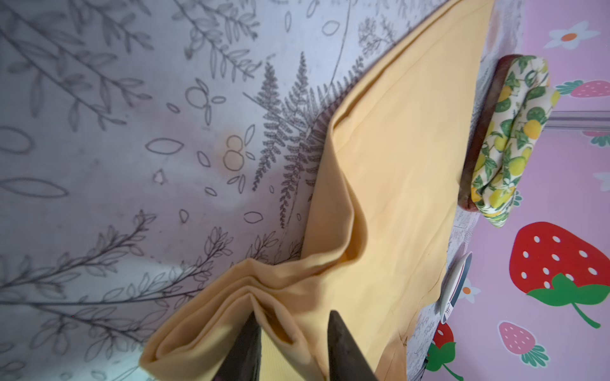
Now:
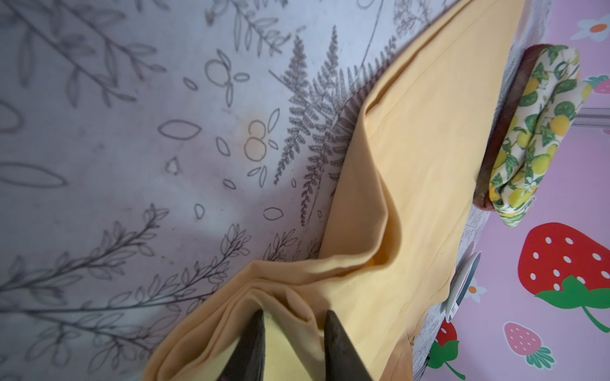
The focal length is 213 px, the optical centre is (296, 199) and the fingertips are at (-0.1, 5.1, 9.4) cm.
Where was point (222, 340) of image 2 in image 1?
[206, 332]
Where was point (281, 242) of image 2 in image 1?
[262, 243]
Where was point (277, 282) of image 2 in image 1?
[258, 280]
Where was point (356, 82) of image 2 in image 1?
[327, 98]
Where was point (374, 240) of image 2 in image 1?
[343, 237]
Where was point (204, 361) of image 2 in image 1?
[194, 347]
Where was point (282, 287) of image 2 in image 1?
[266, 285]
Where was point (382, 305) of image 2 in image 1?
[369, 305]
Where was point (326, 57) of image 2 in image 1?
[296, 78]
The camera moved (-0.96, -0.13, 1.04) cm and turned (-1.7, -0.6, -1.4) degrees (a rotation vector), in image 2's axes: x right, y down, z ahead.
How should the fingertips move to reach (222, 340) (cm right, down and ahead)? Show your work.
In image 1: (206, 332)
Lens distortion: small
Corrected for the turn = (206, 332) rotated by (1.7, 0.6, 1.4) degrees = (207, 321)
Disparity in y = 321 − 340 = -19 px
Pixels from centre = 321 − 199 = 122 px
Depth = (focal length × move down − pixels from centre × move ahead) / disparity = (213 × (-0.13) − 122 × 1.04) / (-19) = (-27.69 − 126.88) / (-19) = -154.57 / (-19) = 8.1 cm
Right of the camera ≈ -2.8 cm
Down from the camera ≈ 5.0 cm
From the fingertips = (right, down, depth) − fingertips = (-2.8, 5.0, 8.1) − (-0.1, 5.1, 9.4) = (-2.7, -0.1, -1.3) cm
Would closing now pinch that exact spot? maybe
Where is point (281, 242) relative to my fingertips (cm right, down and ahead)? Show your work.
In image 1: (262, 243)
Lens distortion: small
Corrected for the turn = (262, 243) rotated by (1.7, 0.6, 1.4) degrees = (263, 236)
Disparity in x = 263 − 281 = -18 px
Pixels from centre = 263 − 296 = -33 px
Depth = (focal length × move right − pixels from centre × move ahead) / disparity = (213 × (-0.96) − (-33) × 1.04) / (-18) = (-204.48 − (-34.32)) / (-18) = -170.16 / (-18) = 9.5 cm
Right of the camera = (x − centre x) × depth / focal length = (281 − 296) × 9.5 / 213 = -0.7 cm
Down from the camera = (y − centre y) × depth / focal length = (242 − 199) × 9.5 / 213 = 1.9 cm
From the fingertips = (right, down, depth) − fingertips = (-0.7, 1.9, 9.5) − (-0.1, 5.1, 9.4) = (-0.6, -3.2, 0.1) cm
Would closing now pinch that exact spot? no
